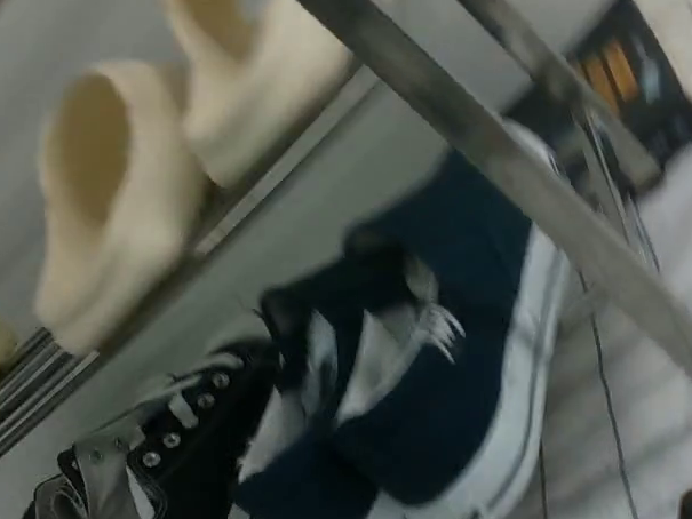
> What's the camera's distance to the spot at pixel 82,127 in inches? Digits only.
24
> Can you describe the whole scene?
Cream-coloured shoes sit on a metal rack at the upper left, with navy blue shoes with white soles and a black lace-up shoe with metal eyelets lower down. Grey metal bars cross the upper right, where a dark object with orange markings is partly visible. The floor on the right is pale, and the wall behind is greyish.
> Could you tell me how far apart the spot at pixel 259,86 and the spot at pixel 162,513 really are in inches? Digits only.
10
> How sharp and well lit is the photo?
It is rather blurry and dimly lit.
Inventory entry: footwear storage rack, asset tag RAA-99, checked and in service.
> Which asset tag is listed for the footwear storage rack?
Asset tag RAA-99
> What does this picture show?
It shows several shoes on and beneath a metal rack, seen at a tilted angle.
> What depth would a depth sensor at the camera report for the shelf leg at 470,125 in inches? Digits only.
16
